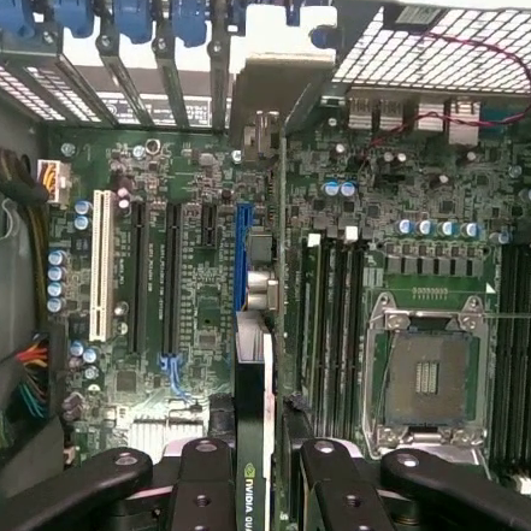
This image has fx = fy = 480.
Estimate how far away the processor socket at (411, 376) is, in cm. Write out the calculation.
Actual size ≈ 7.6 cm
Endpoints: (364, 375), (485, 380)
Apparent size = √((485 − 364)² + (380 − 375)²) = 121 px
Distance from the camera = focal length × actual size / apparent size = 480 × 7.6 / 121 = 30.1 cm
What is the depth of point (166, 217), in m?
0.279
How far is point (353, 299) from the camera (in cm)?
28.4
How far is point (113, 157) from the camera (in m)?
0.280
